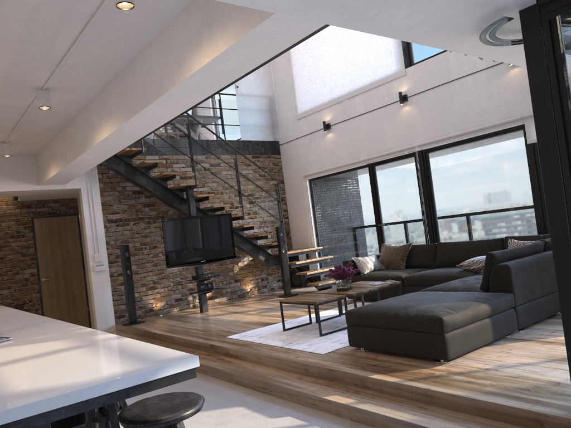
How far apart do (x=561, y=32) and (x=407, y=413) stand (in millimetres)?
2249

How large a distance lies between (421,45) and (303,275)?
428 cm

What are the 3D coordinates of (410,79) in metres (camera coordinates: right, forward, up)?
(1.87, 7.38, 2.11)

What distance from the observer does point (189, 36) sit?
3327mm

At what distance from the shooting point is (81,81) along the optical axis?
4.45m

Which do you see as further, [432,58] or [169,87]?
[432,58]

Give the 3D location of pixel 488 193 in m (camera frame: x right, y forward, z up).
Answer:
(2.73, 6.64, 0.38)

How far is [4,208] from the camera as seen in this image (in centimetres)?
849

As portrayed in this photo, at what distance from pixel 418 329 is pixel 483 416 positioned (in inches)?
36.8

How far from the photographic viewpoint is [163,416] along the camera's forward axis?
1.92 meters

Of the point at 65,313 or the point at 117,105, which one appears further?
the point at 65,313

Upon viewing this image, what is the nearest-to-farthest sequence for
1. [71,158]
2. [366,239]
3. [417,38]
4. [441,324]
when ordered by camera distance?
[417,38] → [441,324] → [71,158] → [366,239]

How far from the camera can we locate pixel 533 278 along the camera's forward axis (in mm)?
4340

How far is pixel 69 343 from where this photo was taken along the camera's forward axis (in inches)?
87.1

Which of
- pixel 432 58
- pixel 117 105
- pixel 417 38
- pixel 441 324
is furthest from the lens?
pixel 432 58

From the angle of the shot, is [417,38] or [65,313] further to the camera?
[65,313]

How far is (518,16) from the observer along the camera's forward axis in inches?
103

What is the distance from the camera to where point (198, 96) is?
3.85m

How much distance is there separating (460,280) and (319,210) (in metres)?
4.58

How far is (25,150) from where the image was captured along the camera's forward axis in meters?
6.86

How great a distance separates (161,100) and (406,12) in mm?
2128

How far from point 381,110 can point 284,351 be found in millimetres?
4720

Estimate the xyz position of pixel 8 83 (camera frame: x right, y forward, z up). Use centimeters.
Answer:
(-241, 430, 120)
